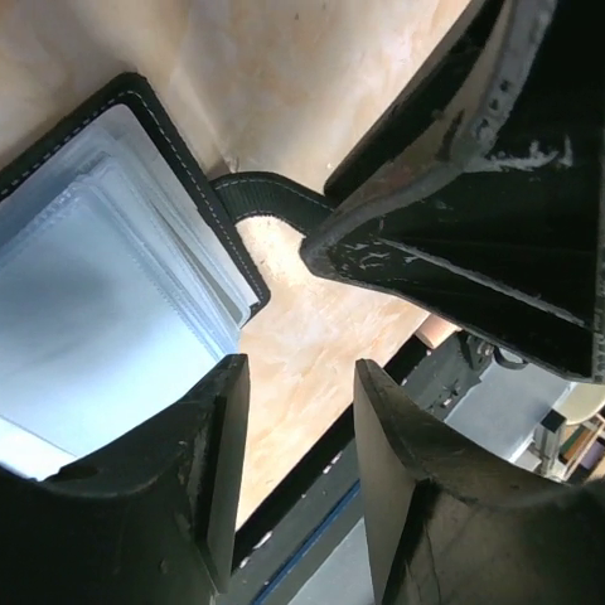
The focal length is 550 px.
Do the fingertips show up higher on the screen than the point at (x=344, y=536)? yes
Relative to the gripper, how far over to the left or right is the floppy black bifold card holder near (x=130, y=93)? 4.0 cm to the left
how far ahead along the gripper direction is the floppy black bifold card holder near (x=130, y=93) 3.9 cm
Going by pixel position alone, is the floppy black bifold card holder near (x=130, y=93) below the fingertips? no
